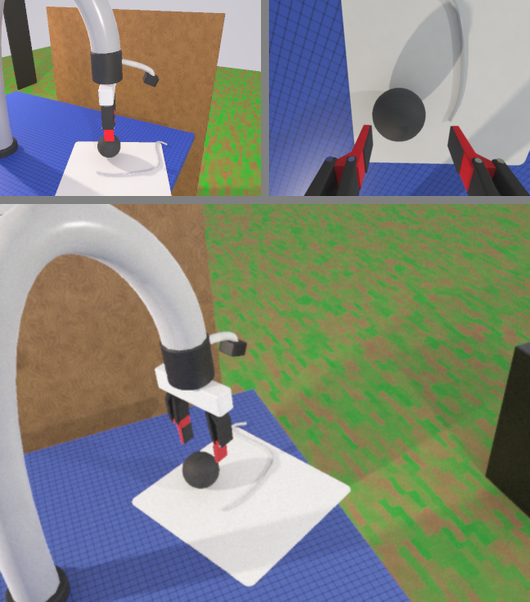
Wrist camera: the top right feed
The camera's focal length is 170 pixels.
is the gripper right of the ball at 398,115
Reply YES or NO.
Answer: YES
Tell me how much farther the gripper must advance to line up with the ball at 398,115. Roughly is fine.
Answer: Around 2 cm
